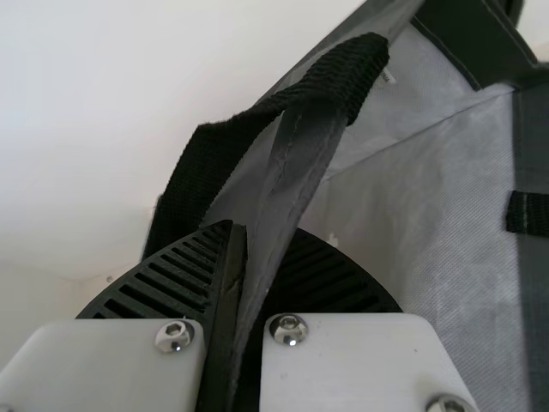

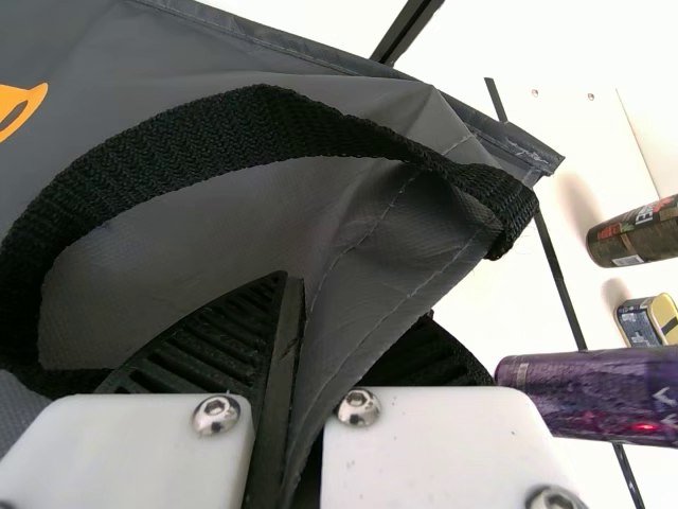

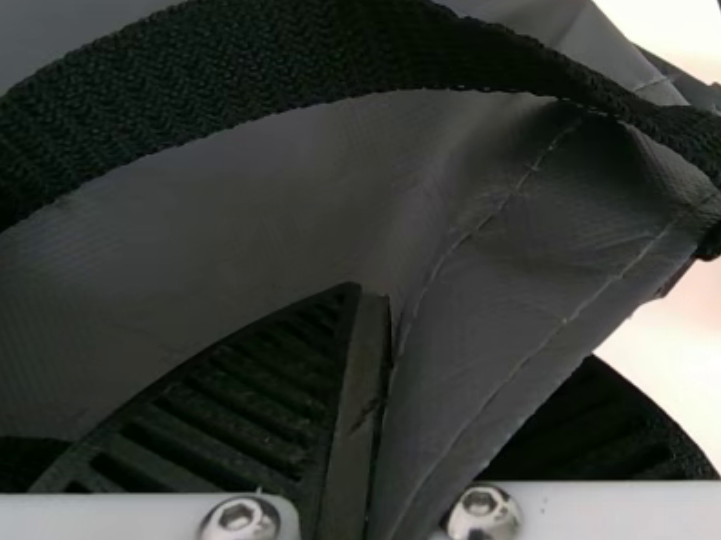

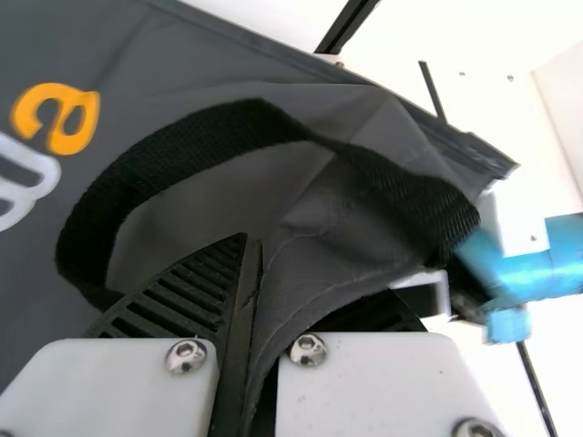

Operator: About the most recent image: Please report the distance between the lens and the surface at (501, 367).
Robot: ~46.9 cm.
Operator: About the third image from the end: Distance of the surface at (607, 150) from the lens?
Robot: ~64.6 cm.
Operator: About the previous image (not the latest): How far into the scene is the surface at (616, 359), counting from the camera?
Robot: ~41.7 cm.
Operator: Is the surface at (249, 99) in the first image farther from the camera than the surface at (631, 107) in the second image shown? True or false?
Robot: False.
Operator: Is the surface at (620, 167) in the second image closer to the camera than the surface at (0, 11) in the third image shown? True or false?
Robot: False.
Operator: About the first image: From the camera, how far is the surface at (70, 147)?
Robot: ~43.6 cm.
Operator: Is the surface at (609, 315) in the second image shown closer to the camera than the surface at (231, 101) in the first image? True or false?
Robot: False.
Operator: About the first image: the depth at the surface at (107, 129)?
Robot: ~42.6 cm.
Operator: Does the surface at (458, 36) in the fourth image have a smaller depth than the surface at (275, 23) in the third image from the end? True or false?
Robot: False.
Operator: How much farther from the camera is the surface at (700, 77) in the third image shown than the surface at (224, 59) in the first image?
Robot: 11.0 cm.
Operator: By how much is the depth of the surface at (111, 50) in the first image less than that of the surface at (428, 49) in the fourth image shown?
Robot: 20.1 cm.
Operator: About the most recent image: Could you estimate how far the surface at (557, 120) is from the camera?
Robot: ~68.2 cm.
